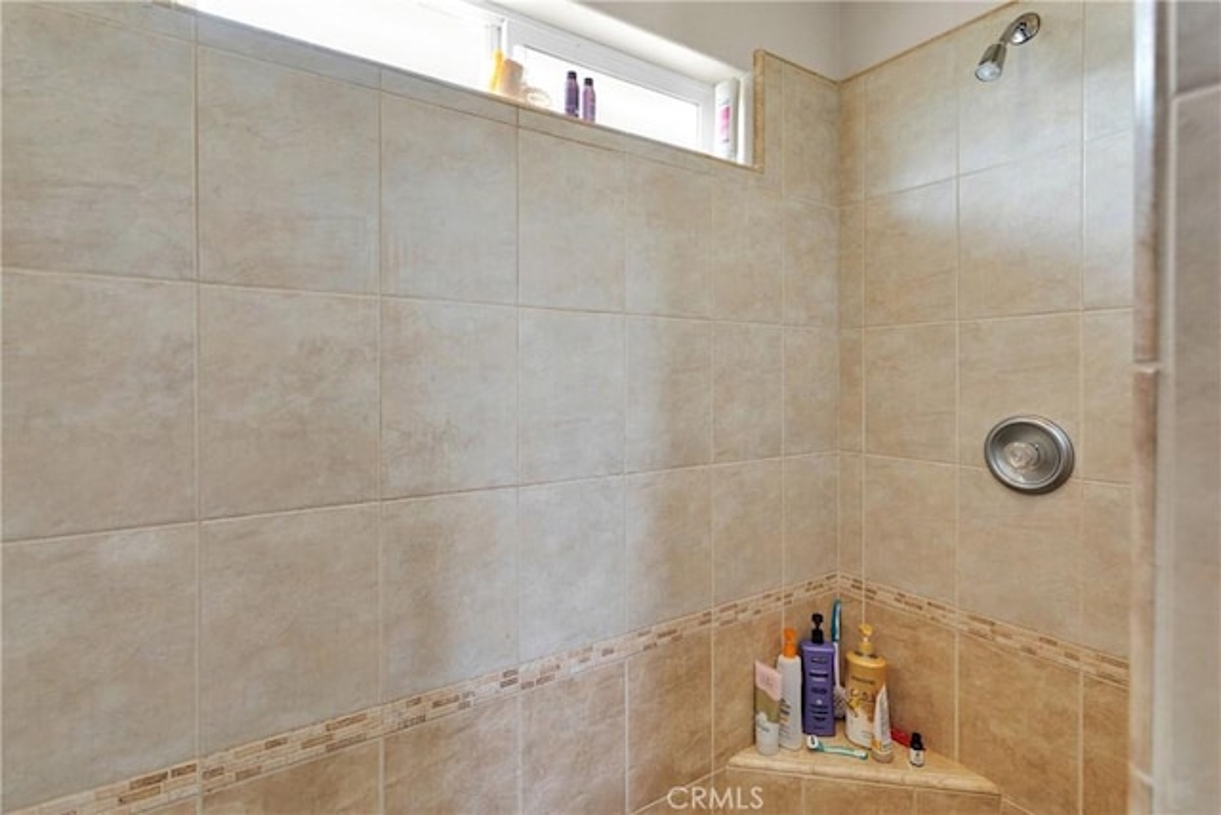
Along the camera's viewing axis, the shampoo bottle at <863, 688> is 129.3 cm out.
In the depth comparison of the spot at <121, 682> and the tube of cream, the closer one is the spot at <121, 682>.
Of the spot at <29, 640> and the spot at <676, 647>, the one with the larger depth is the spot at <676, 647>.
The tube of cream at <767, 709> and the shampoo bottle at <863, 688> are 18.4 cm apart.
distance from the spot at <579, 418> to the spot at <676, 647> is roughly 44.0 cm
